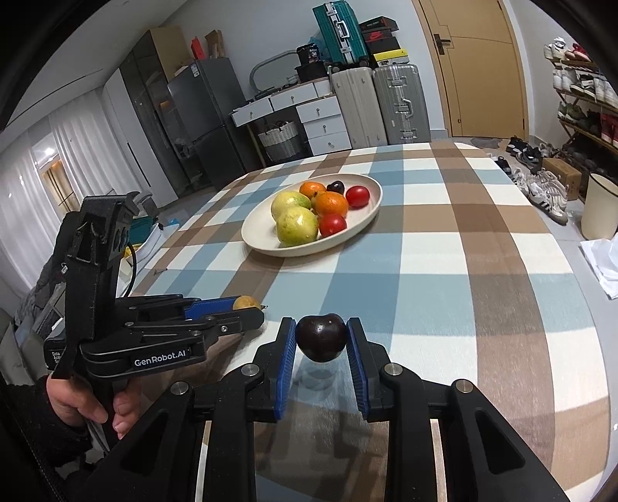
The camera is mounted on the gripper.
lens-to-dark plum at (321, 337) distance: 11.7 centimeters
lens-to-point at (503, 333) distance: 15.1 centimeters
depth to the point at (370, 215): 27.9 centimeters
farther one between the point at (304, 214) and the point at (269, 85): the point at (269, 85)
line length the dark plum at (321, 337) to the point at (503, 333): 16.0 centimeters
